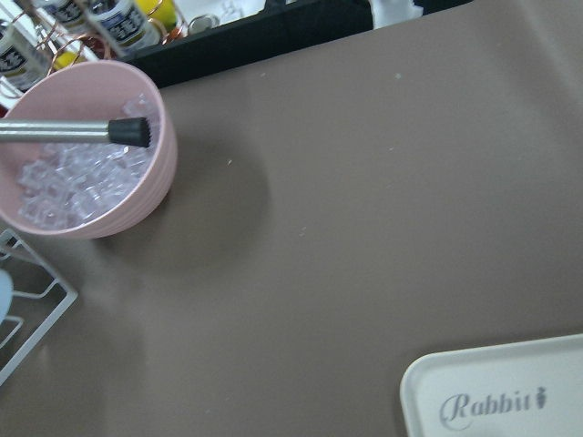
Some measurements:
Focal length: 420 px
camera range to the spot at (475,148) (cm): 43.1
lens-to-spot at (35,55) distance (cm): 56.7
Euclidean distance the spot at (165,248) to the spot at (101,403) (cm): 16.5
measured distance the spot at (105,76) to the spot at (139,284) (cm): 22.6
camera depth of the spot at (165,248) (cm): 46.3
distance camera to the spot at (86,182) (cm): 43.1
